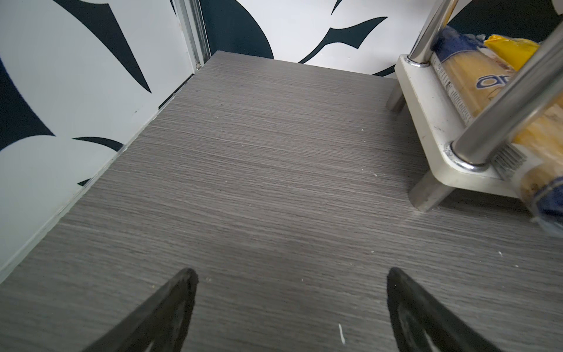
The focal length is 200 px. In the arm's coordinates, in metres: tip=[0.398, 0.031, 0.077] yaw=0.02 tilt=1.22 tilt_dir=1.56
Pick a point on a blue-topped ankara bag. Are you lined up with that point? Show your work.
Blue-topped ankara bag: at (475, 91)
Going straight down, the gripper lands at: (280, 309)
Offset right in the picture ≈ 0.167 m
Offset up in the picture ≈ 0.136 m
Picture right, in the arm's axes = (cos(yaw), sin(yaw)) = (cos(0.02), sin(0.02)) = (1.000, 0.020)
Picture up, in the arm's axes = (-sin(yaw), cos(yaw)) = (-0.020, 1.000)
Move = offset right × picture right + offset up × picture up = 0.167 × (1.000, 0.020) + 0.136 × (-0.020, 1.000) = (0.164, 0.139) m
Goal = tip + move = (0.398, 0.031) + (0.164, 0.139) = (0.562, 0.170) m
Length of the move = √(0.164² + 0.139²) = 0.215 m
Lined up (within 0.02 m)? 0.215 ≥ 0.02, so no
